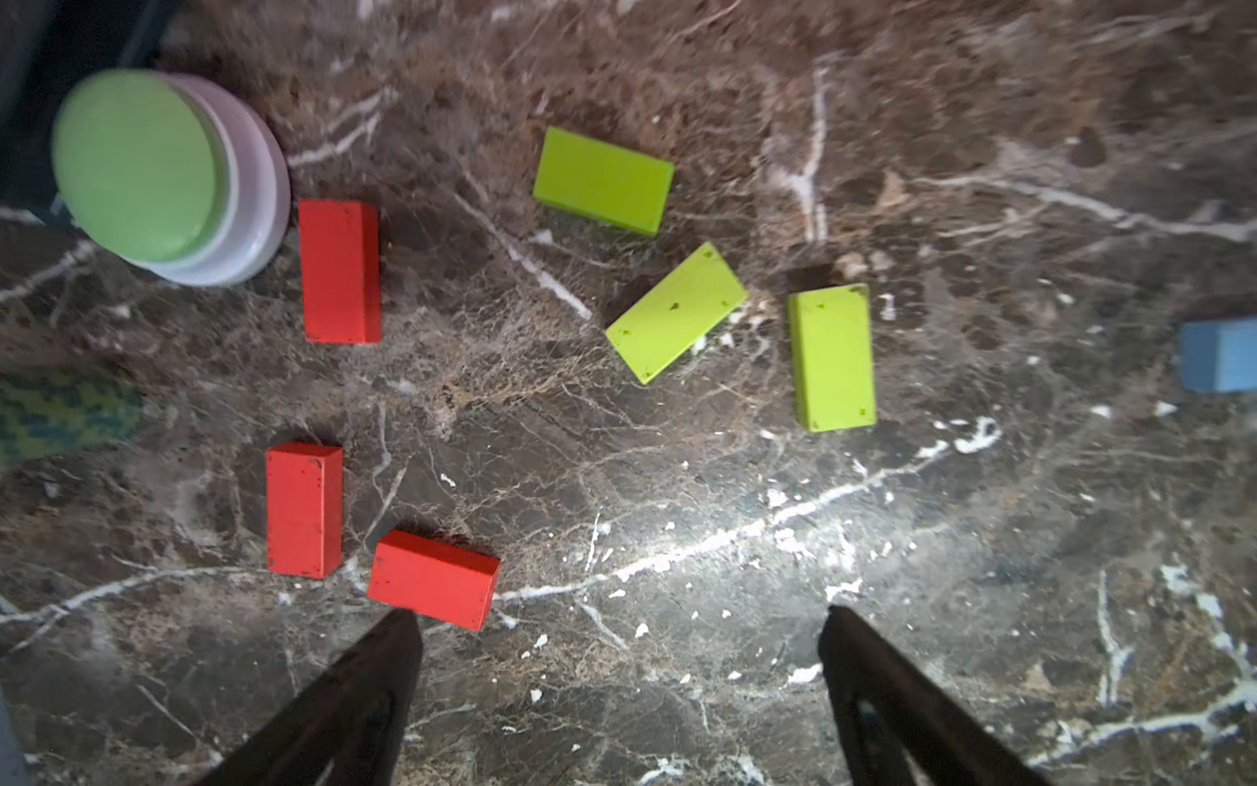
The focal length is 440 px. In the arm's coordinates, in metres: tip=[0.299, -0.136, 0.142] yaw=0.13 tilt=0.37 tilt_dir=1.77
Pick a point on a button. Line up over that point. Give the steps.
Button: pixel (143, 167)
Where the gripper would land: (625, 461)
Error right in the image ~ -0.199 m
Error up in the image ~ 0.127 m
Image right, in the arm's axes = (cos(yaw), sin(yaw)) = (cos(0.13), sin(0.13)) = (0.992, 0.130)
Image up, in the arm's axes = (-sin(yaw), cos(yaw)) = (-0.130, 0.992)
Move = error right * image right + error up * image up = -0.199 * (0.992, 0.130) + 0.127 * (-0.130, 0.992) = (-0.214, 0.100) m
New position = tip + move = (0.299, -0.136) + (-0.214, 0.100) = (0.085, -0.036) m
Distance to move = sqrt((-0.214)**2 + 0.100**2) = 0.236 m
Lined up already (within 0.02 m)? 0.236 >= 0.02, so no
